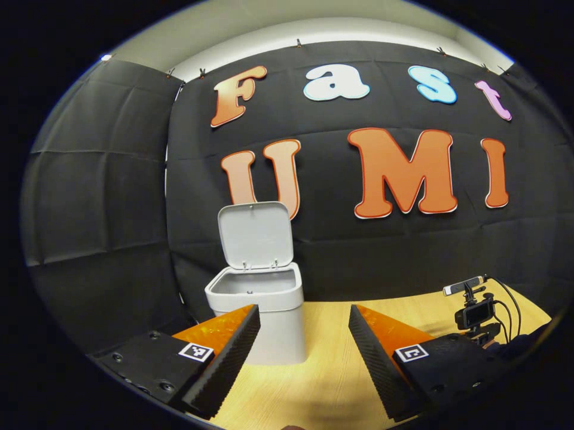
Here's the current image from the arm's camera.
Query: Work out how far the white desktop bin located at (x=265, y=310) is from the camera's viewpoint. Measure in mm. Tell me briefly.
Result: The white desktop bin located at (x=265, y=310) lies at roughly 365 mm from the camera.
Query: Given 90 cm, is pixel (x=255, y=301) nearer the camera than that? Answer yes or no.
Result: yes
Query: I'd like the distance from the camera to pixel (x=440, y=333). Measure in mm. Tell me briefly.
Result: The camera sees pixel (x=440, y=333) at a depth of 344 mm.
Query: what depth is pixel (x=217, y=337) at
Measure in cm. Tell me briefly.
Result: Measured from the camera, pixel (x=217, y=337) is 8.7 cm away.
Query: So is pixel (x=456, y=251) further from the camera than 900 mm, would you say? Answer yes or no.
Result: no
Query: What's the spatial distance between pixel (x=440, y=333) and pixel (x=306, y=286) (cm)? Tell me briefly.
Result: Straight-line distance, pixel (x=440, y=333) to pixel (x=306, y=286): 57.3 cm.
